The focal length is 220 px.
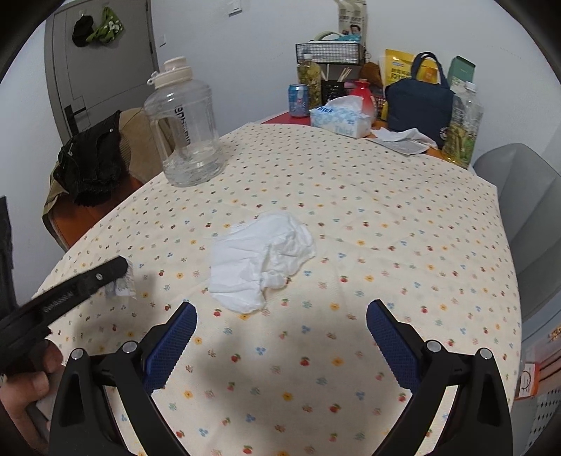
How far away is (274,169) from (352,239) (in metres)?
0.193

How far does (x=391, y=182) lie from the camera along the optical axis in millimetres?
320

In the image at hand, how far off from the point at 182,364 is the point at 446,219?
0.375 meters

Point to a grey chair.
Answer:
(526,203)

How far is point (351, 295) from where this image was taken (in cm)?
18.9

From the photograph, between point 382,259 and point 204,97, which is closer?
point 382,259

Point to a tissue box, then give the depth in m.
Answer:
[342, 119], 0.439 m

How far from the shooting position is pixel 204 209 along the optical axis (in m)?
0.294

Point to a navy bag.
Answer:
[417,105]

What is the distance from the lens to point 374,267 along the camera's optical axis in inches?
8.21

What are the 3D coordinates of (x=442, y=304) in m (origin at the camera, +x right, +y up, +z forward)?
(0.166, -0.065, 0.167)

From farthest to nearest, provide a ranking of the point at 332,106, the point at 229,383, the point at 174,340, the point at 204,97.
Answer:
1. the point at 332,106
2. the point at 204,97
3. the point at 229,383
4. the point at 174,340

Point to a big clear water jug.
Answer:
[186, 130]

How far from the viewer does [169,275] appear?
0.217m

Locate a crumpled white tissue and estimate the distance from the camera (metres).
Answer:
[263, 256], 0.192 metres

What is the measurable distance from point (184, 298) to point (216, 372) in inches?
3.27

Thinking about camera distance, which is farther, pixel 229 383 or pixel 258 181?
pixel 258 181

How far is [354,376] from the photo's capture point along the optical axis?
0.450 ft

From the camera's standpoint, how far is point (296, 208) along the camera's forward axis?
0.923 ft

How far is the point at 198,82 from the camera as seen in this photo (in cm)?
25.8

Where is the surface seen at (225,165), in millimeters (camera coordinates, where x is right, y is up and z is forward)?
(-105, 145, 388)

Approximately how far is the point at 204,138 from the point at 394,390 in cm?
41.2
